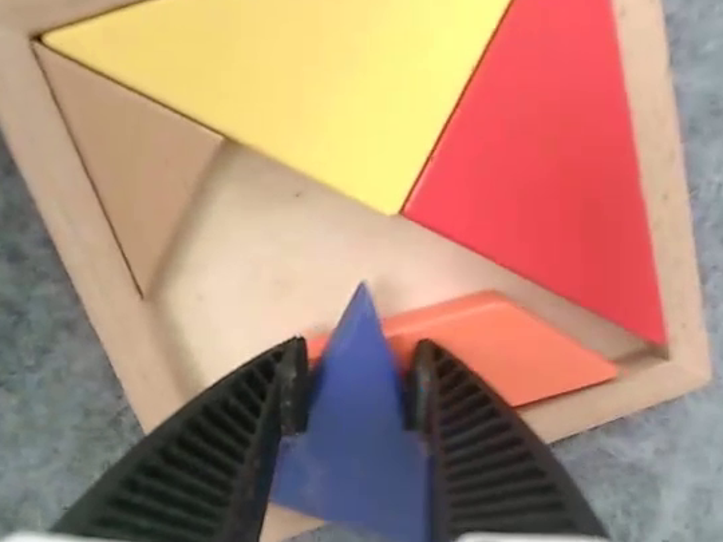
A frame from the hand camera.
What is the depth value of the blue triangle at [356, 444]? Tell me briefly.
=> 12 centimetres.
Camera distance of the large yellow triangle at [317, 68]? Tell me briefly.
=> It's roughly 11 centimetres from the lens.
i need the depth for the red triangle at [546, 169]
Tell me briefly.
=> I'd estimate 12 centimetres.
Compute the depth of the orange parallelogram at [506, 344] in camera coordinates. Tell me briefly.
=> Roughly 13 centimetres.
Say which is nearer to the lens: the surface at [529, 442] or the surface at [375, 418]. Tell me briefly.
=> The surface at [529, 442], it seems.
